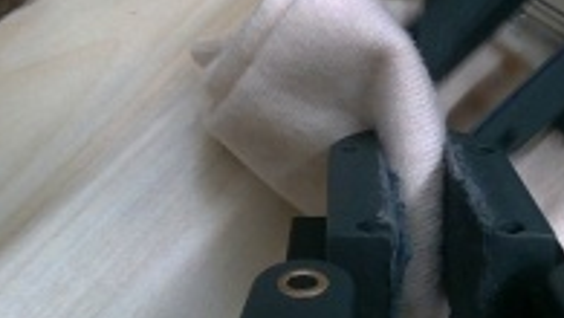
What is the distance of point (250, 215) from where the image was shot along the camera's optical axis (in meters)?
0.14

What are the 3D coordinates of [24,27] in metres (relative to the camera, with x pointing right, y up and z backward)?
(-0.064, 0.033, -0.164)

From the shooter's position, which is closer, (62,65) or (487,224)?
(487,224)

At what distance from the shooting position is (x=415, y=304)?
9.2cm

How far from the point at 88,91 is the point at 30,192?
1.14 inches

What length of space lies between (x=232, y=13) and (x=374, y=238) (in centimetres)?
11.6

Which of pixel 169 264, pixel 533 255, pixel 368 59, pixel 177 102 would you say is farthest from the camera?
pixel 177 102

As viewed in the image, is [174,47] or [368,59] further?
[174,47]

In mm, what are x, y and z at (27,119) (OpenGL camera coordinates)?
(-57, 9, -150)

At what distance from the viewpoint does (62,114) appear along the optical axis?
0.499 feet

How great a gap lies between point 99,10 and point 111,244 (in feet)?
0.22

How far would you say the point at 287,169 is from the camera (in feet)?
0.40

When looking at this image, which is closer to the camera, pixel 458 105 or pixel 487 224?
pixel 487 224

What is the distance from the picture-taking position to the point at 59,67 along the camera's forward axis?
0.16 metres

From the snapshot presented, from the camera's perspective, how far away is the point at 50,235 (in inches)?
5.36

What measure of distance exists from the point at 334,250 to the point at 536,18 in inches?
5.64

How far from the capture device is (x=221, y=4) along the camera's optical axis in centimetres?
17.7

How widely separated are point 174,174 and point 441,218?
0.242 feet

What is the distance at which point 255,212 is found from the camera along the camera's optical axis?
143 millimetres

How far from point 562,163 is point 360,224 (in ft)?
0.28

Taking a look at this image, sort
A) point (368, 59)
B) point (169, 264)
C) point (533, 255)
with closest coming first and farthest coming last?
point (533, 255), point (368, 59), point (169, 264)

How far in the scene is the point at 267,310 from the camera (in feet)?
0.22

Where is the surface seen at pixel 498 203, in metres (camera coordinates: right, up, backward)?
(0.027, -0.006, -0.076)
